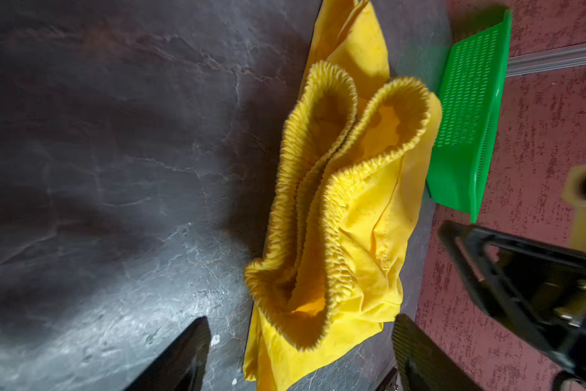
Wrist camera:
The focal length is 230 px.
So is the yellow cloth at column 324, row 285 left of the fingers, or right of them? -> Right.
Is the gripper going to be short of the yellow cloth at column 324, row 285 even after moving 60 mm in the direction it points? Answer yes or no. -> No.
